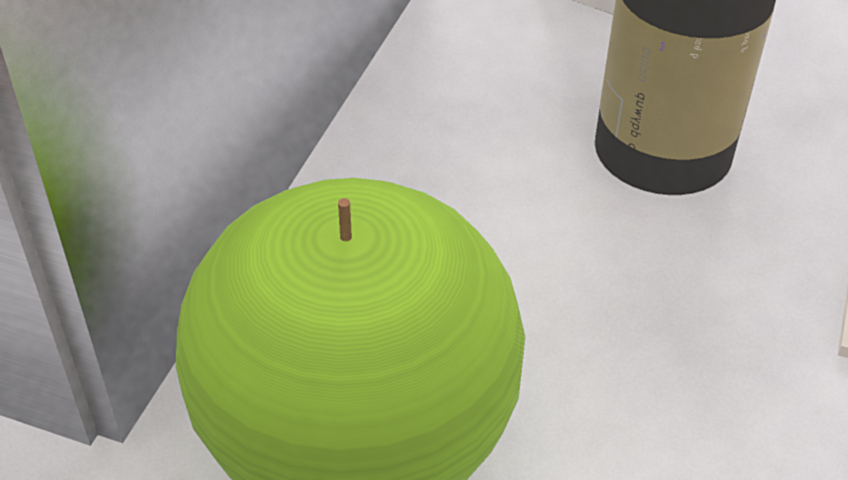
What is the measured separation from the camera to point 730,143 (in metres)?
0.354

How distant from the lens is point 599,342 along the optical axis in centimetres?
32.1

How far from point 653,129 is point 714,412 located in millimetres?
87

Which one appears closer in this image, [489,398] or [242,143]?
[489,398]

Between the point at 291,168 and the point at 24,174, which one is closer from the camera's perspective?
the point at 24,174

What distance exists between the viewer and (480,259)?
25.6 cm

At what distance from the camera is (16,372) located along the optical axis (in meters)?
0.283

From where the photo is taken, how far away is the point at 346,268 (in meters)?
0.240

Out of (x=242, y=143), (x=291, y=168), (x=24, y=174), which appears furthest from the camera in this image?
(x=291, y=168)

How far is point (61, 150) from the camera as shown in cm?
23.5

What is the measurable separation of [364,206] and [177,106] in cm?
5.7

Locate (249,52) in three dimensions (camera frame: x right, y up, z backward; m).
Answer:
(-0.046, 0.049, -0.308)

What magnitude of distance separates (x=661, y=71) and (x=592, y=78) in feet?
0.235

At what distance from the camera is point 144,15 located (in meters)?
0.252

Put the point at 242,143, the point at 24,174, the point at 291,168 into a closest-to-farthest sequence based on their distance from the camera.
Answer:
the point at 24,174, the point at 242,143, the point at 291,168

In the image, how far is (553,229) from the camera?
1.150ft

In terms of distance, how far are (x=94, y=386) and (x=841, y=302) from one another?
0.204 metres

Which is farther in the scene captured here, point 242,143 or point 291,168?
point 291,168

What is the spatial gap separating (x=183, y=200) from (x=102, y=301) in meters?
0.038

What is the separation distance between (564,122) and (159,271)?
0.152 meters

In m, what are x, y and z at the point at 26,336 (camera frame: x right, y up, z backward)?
(-0.091, -0.022, -0.269)

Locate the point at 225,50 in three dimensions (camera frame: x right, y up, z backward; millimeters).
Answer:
(-50, 47, -294)

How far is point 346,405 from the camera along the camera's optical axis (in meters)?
0.233
